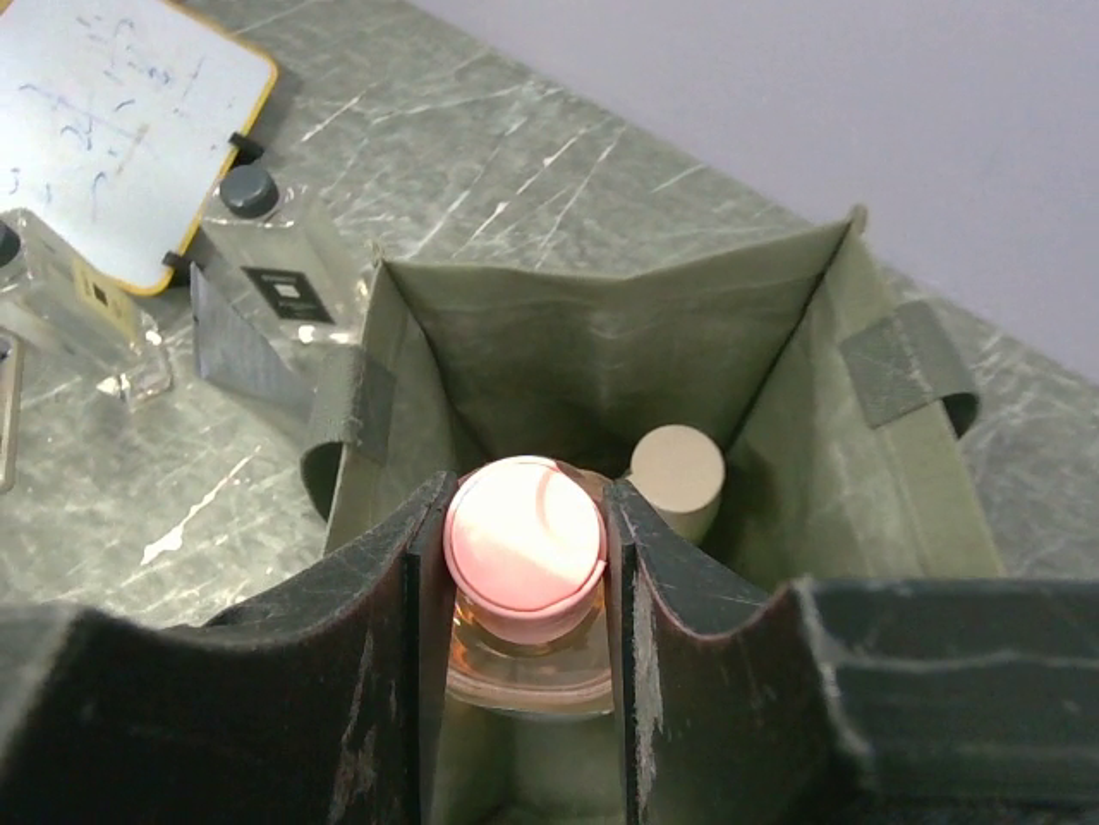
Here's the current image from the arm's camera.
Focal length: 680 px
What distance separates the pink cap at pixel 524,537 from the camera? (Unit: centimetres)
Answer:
12.5 cm.
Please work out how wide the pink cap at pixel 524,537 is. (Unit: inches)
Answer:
1.1 in.
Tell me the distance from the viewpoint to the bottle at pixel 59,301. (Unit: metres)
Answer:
0.460 m.
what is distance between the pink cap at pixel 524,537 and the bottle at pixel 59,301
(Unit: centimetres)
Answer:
48.7 cm.
